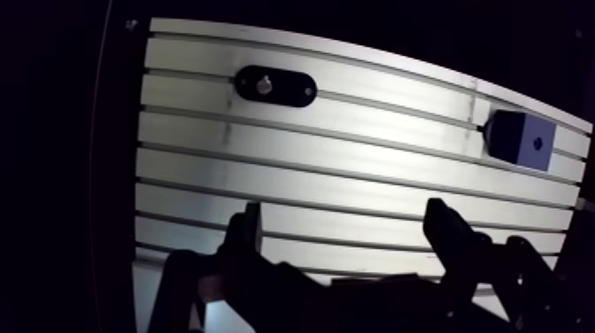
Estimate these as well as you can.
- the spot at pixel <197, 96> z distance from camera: 16.8 in.
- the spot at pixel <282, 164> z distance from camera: 17.9 in.
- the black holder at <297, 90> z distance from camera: 16.5 in.
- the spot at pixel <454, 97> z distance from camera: 17.4 in.
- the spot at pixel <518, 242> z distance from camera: 4.6 in.
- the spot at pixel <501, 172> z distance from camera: 18.5 in.
